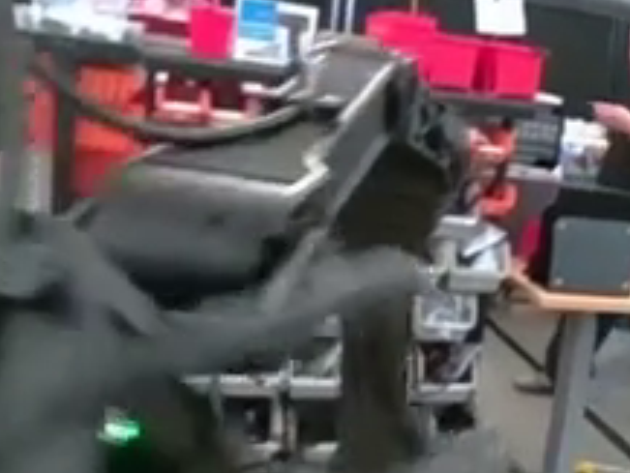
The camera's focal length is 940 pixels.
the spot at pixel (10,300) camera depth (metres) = 0.22
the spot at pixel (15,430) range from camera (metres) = 0.21
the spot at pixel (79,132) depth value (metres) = 2.58
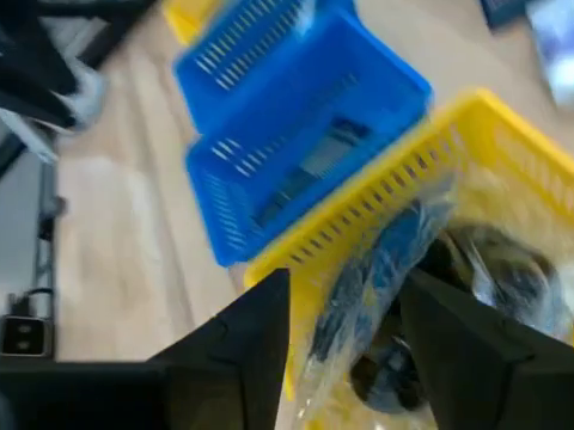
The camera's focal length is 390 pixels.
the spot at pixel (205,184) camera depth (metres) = 0.28
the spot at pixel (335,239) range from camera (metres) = 0.21
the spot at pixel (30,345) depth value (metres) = 0.39
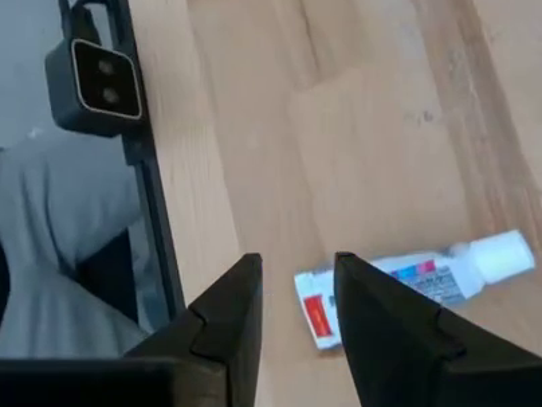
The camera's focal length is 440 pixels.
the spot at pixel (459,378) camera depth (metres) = 0.05
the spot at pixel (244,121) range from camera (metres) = 0.24
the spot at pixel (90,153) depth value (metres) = 0.62
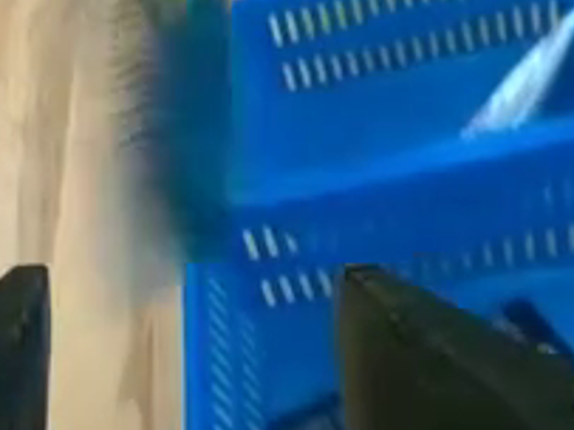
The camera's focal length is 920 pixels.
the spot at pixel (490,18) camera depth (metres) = 0.40
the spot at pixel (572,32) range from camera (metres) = 0.37
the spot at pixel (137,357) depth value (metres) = 0.36
